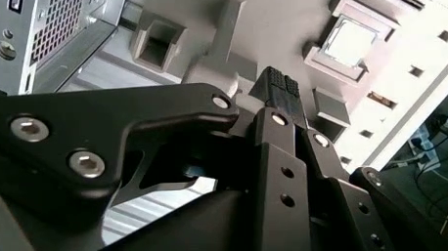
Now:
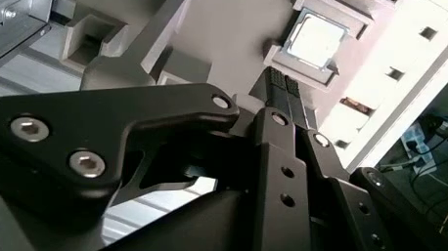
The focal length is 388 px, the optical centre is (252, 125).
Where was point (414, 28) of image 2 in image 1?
[433, 32]
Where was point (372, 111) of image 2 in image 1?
[394, 105]
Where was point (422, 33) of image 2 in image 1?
[440, 36]
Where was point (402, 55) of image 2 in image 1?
[422, 55]
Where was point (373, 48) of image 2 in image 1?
[398, 49]
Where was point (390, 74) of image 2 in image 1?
[411, 72]
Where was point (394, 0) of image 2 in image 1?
[419, 8]
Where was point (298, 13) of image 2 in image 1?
[336, 19]
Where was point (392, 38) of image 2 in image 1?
[415, 40]
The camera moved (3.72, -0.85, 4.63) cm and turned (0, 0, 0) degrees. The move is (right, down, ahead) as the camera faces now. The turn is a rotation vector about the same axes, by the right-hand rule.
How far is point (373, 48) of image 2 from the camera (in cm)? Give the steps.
Match in image 1: (398, 49)
Lens distortion: small
With the camera's turn undone = (398, 49) rotated by (0, 0, 0) degrees = (398, 49)
Shift in x = 398 - 373 = 25 px
Pixels from centre = 398 - 252 = 146 px
Depth = (focal length * move right - pixels from centre * move ahead) / shift = (388 * 3.72 - 146 * 4.63) / 25 = (1443.36 - 675.98) / 25 = 767.38 / 25 = 30.7 cm
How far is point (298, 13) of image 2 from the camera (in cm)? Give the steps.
Match in image 1: (336, 19)
Lens distortion: small
With the camera's turn undone = (336, 19) rotated by (0, 0, 0) degrees = (336, 19)
Shift in x = 336 - 298 = 38 px
Pixels from centre = 336 - 252 = 84 px
Depth = (focal length * move right - pixels from centre * move ahead) / shift = (388 * 3.72 - 84 * 4.63) / 38 = (1443.36 - 388.92) / 38 = 1054.44 / 38 = 27.7 cm
